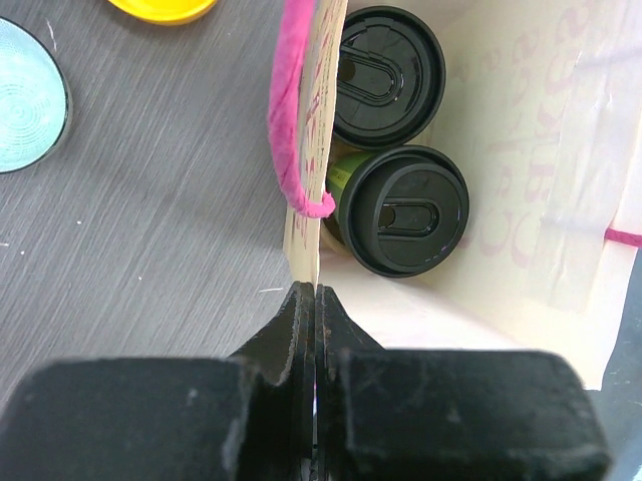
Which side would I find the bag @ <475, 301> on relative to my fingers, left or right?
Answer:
Right
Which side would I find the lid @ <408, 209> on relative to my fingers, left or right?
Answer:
Right
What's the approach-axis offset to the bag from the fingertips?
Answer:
41 millimeters
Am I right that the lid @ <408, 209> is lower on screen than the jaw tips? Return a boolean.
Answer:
False
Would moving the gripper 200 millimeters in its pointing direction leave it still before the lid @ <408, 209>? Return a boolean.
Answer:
False
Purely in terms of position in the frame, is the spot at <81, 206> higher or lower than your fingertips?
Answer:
Higher
